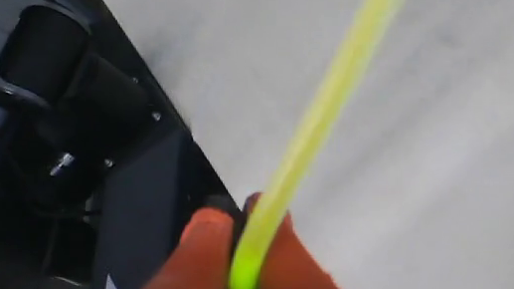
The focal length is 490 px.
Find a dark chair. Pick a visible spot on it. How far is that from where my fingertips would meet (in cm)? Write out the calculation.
Where the fingertips would meet: pixel (240, 231), depth ~ 12.0 cm
Dark chair: pixel (57, 91), depth ~ 45.4 cm
Ahead = object depth - fingertip depth = 45.4 - 12.0 = 33.4 cm
Right of the fingertips ~ -17.1 cm
Down from the fingertips ~ -4.1 cm
Straight-line distance = sqrt(ahead**2 + right**2 + down**2) = sqrt(33.4**2 + (-17.1)**2 + (-4.1)**2) = 37.7 cm
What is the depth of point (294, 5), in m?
0.539
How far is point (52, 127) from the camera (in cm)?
47.9
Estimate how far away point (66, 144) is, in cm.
49.8
